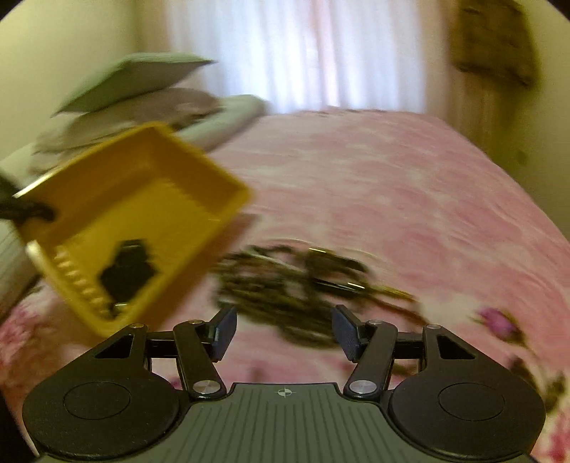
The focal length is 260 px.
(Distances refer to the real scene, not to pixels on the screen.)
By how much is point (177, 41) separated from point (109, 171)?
6.831 ft

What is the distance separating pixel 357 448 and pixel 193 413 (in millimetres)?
34

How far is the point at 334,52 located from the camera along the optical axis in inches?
55.32

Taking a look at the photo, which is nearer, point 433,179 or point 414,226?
point 414,226

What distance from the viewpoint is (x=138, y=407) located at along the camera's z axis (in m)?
0.044

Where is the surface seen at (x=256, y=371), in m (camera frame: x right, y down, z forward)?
(-0.020, 0.093, 0.179)

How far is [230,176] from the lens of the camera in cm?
35.9

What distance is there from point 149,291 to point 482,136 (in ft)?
6.884

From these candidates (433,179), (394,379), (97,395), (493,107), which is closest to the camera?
(97,395)

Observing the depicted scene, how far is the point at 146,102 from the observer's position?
1.947 ft

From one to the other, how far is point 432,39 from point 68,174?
1985mm

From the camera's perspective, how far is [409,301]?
214mm

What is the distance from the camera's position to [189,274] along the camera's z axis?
0.928 feet

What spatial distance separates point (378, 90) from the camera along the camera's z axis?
4.894 ft

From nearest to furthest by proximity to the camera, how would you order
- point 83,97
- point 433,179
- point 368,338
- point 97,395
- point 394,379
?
1. point 97,395
2. point 368,338
3. point 394,379
4. point 433,179
5. point 83,97

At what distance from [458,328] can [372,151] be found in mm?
539

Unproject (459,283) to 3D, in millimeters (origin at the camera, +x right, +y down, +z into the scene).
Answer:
(170, 37, 216)

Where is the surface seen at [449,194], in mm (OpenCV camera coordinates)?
(268, -82, 367)

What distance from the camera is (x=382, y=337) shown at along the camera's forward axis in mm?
80

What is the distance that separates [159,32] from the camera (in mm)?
1501

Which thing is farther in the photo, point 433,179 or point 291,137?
point 291,137

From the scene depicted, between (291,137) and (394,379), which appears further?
(291,137)

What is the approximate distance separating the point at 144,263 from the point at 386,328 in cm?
25.3
